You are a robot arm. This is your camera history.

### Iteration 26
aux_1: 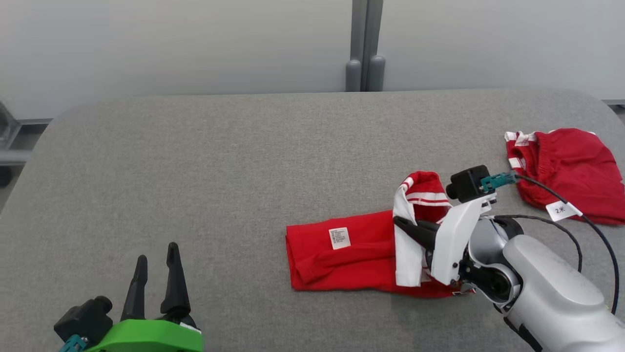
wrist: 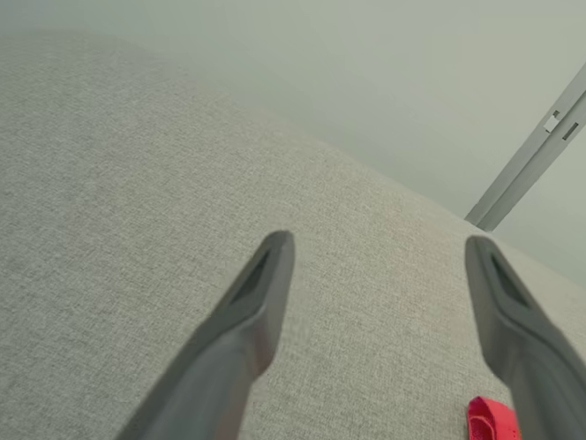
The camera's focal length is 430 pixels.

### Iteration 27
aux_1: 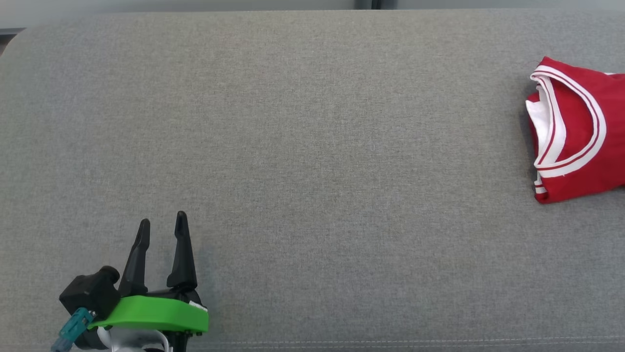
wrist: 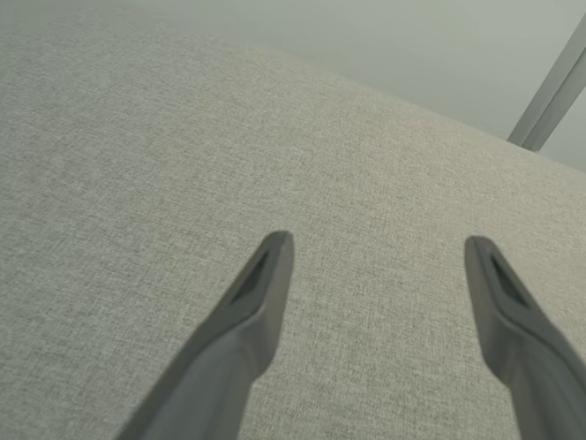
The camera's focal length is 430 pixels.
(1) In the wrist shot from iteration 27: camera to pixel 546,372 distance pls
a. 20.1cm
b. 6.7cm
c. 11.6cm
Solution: b
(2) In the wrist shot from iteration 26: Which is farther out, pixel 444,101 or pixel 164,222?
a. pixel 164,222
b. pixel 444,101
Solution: b

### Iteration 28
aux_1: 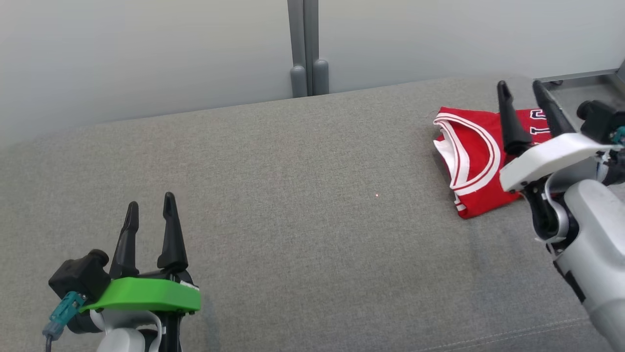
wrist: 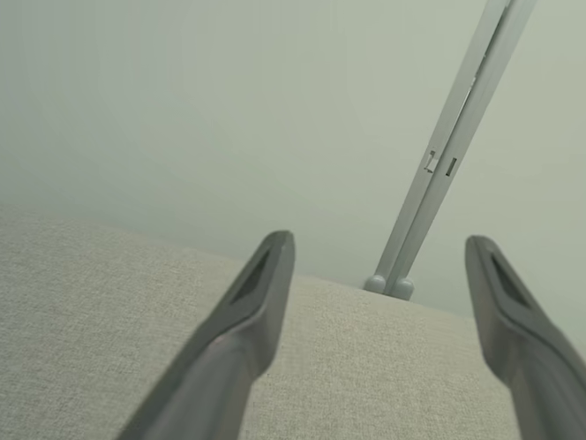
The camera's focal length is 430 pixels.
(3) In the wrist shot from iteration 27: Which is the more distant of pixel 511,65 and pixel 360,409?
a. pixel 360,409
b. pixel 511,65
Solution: b
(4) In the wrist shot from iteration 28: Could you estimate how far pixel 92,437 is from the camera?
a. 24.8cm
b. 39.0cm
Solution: a
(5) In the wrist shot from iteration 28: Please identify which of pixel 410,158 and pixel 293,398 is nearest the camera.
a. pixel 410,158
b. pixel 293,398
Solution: b
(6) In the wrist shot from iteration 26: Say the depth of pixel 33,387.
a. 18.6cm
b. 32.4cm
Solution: a
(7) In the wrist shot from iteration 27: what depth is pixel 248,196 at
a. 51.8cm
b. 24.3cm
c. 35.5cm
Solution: b
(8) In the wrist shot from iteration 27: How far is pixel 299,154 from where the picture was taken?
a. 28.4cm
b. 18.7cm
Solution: a
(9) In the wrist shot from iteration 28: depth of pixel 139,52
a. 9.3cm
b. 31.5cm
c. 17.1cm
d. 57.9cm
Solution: d
